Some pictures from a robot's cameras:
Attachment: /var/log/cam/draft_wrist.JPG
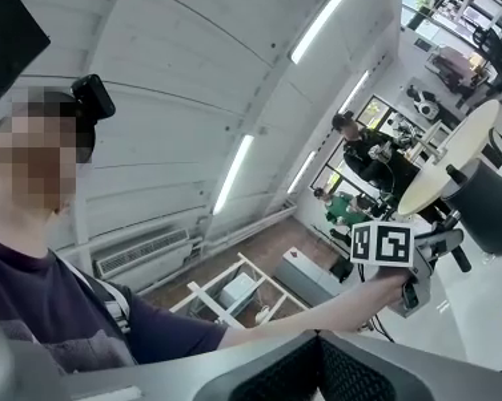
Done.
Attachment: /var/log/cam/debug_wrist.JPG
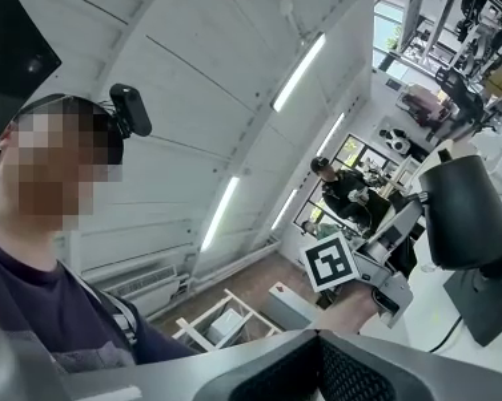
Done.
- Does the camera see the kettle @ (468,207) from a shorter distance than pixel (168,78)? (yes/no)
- Yes.
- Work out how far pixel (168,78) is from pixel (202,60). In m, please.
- 0.36 m.
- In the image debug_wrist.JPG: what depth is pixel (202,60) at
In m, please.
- 1.83 m.
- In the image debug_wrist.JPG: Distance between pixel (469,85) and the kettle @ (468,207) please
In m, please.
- 3.45 m.
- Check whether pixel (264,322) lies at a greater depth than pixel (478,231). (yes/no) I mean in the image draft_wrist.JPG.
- Yes.
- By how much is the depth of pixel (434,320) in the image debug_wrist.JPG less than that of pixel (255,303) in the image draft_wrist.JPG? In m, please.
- 2.98 m.
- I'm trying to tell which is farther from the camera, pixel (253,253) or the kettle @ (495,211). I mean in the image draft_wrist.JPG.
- Pixel (253,253).
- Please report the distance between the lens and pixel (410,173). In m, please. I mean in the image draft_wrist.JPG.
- 1.36 m.
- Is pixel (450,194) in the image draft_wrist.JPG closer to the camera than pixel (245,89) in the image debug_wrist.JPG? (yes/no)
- Yes.
